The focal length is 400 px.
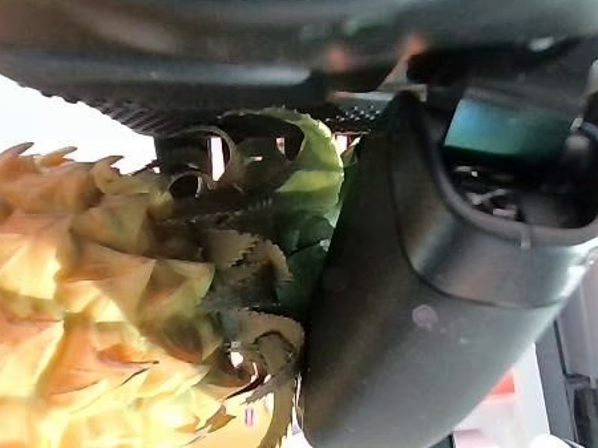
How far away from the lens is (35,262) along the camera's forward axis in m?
0.071

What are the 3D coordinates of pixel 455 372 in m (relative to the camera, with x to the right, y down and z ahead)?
(0.025, 0.024, 0.065)

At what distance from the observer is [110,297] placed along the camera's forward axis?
72 millimetres

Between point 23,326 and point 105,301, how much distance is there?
1.4cm

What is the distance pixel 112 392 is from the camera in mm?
72

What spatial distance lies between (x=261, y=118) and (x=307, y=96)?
0.022 meters

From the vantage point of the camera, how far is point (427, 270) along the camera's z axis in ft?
0.178

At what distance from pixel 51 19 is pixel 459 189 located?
5.2 cm

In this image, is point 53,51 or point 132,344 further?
point 132,344

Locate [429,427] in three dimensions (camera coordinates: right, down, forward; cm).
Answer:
(2.5, 3.9, 7.5)

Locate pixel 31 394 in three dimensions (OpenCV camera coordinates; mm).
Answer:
(-48, 31, 67)

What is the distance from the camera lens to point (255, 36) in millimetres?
49

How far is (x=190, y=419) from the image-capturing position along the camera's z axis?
3.06 inches

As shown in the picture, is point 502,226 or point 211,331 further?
point 211,331

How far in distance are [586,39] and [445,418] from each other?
6.3 cm

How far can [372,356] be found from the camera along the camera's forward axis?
6.6 centimetres

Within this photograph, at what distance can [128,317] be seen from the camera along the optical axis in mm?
72

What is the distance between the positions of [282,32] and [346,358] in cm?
5.2

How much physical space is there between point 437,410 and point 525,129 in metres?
0.050

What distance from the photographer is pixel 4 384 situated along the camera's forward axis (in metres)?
0.066

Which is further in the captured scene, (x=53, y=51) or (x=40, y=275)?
(x=40, y=275)
